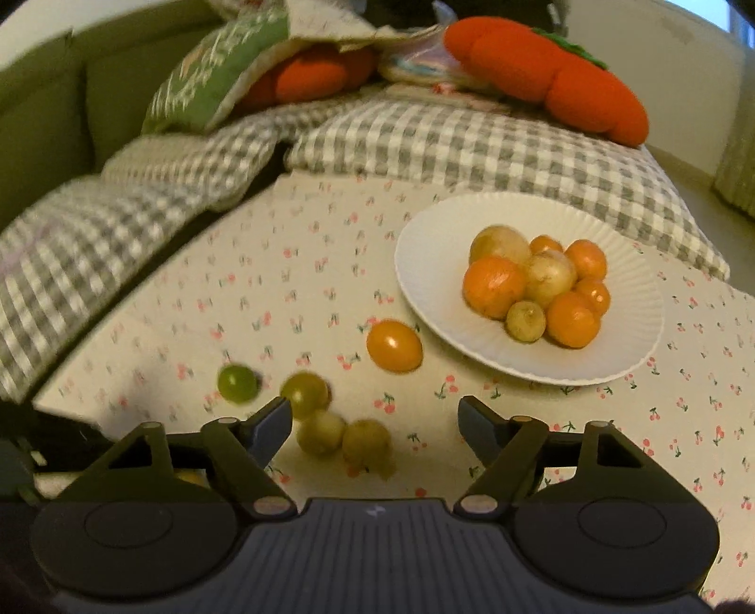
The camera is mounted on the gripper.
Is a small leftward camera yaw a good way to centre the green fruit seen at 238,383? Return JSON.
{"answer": "yes"}
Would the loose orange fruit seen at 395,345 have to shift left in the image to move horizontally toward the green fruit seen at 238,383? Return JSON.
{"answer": "yes"}
